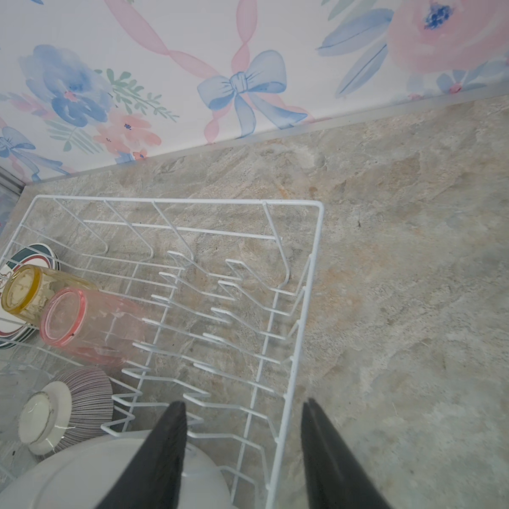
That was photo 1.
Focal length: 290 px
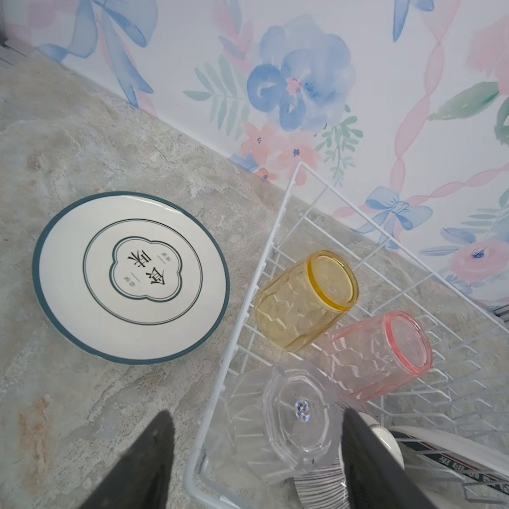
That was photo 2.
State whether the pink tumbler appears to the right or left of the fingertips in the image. right
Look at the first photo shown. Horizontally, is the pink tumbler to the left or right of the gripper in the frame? left
